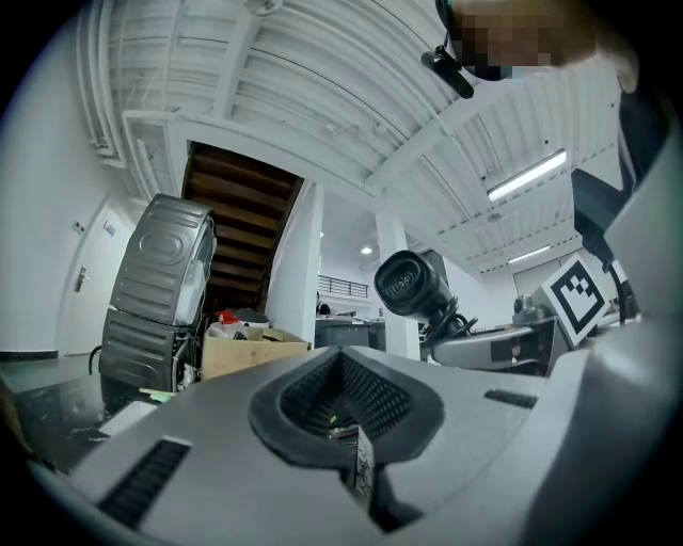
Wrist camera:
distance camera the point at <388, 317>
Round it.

148 centimeters.

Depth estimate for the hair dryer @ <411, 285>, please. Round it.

15 centimeters.

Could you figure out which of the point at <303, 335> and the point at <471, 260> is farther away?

The point at <471, 260>.

